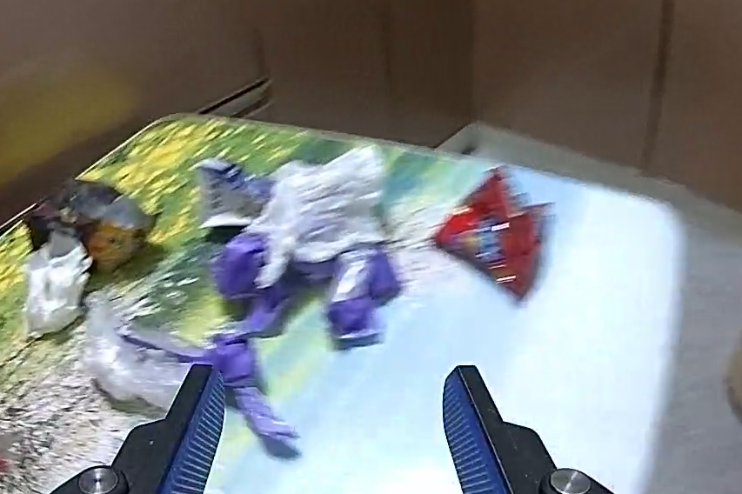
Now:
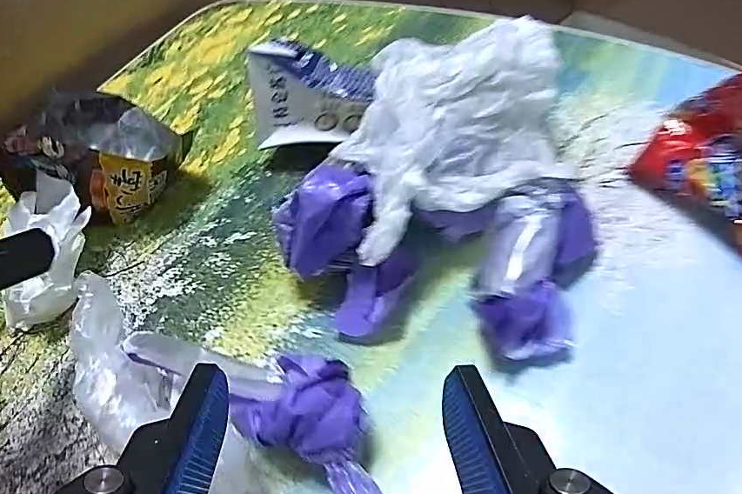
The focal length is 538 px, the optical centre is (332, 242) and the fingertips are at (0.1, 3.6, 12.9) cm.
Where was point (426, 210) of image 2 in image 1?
[298, 261]
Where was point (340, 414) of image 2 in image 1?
[244, 359]
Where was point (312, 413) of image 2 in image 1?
[228, 356]
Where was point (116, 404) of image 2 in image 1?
[116, 365]
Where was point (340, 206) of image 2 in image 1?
[248, 256]
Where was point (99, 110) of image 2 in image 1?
[100, 194]
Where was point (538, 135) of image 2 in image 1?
[369, 220]
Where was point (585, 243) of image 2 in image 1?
[391, 279]
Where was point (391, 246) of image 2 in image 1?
[275, 278]
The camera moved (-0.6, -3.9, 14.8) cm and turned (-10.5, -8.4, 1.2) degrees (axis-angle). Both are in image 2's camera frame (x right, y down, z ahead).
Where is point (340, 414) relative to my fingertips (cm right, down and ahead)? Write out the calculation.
Same point in image 1: (244, 359)
Lens distortion: small
With the camera's turn undone = (244, 359) rotated by (10.5, 8.4, -1.2) degrees = (326, 259)
Parallax in y = 259 - 414 = -155 px
Pixels from centre = 259 - 242 = 17 px
Depth = (focal length · move down - pixels from centre · move ahead) / parallax = (538 · (-3.9) - 17 · 14.8) / (-155) = (-2098.2 - 251.6) / (-155) = -2349.8 / (-155) = 15.2 cm
Right of the camera = (x - centre x) · depth / focal length = (340 - 332) · 15.2 / 538 = 0.2 cm
Down from the camera = (y - centre y) · depth / focal length = (414 - 242) · 15.2 / 538 = 4.9 cm
From the fingertips = (right, down, depth) - fingertips = (0.2, 4.9, 15.2) - (0.1, 3.6, 12.9) = (0.1, 1.3, 2.3) cm
Would the fingertips close on that exact spot? no
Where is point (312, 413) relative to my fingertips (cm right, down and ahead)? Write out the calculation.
Same point in image 1: (228, 356)
Lens distortion: small
With the camera's turn undone = (228, 356) rotated by (10.5, 8.4, -1.2) degrees = (311, 256)
Parallax in y = 256 - 413 = -157 px
Pixels from centre = 256 - 242 = 14 px
Depth = (focal length · move down - pixels from centre · move ahead) / parallax = (538 · (-3.9) - 14 · 14.8) / (-157) = (-2098.2 - 207.2) / (-157) = -2305.4 / (-157) = 14.7 cm
Right of the camera = (x - centre x) · depth / focal length = (312 - 332) · 14.7 / 538 = -0.5 cm
Down from the camera = (y - centre y) · depth / focal length = (413 - 242) · 14.7 / 538 = 4.7 cm
From the fingertips = (right, down, depth) - fingertips = (-0.5, 4.7, 14.7) - (0.1, 3.6, 12.9) = (-0.6, 1.1, 1.8) cm
Would the fingertips close on that exact spot? maybe
